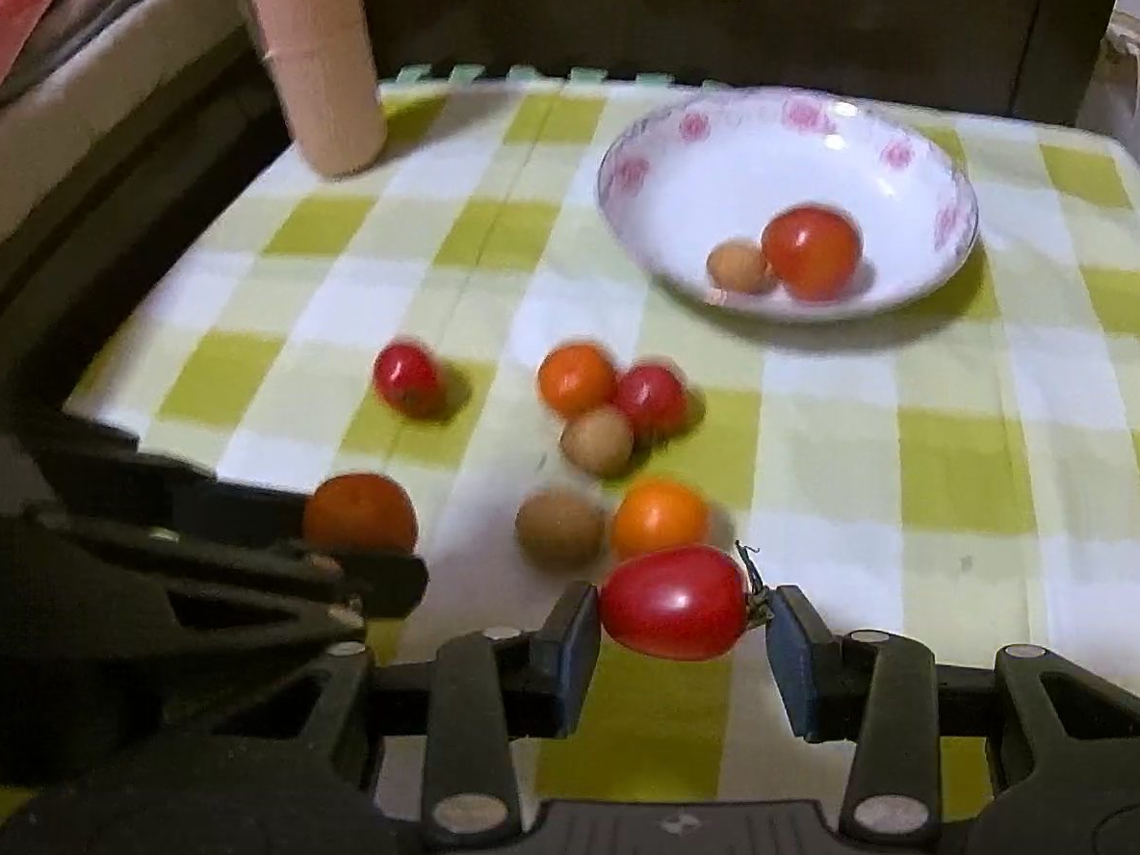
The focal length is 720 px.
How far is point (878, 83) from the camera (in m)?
0.409
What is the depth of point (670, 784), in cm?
19.8
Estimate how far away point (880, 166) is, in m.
0.355
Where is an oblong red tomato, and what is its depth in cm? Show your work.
Pixel: (675, 602)
Opposite edges: (673, 548), (673, 659)
Size in pixels = 659 - 548 = 111 px
True size ~ 2.2 cm
Depth = focal length * true size / size in pixels = 720 * 2.2 / 111 = 14.3 cm
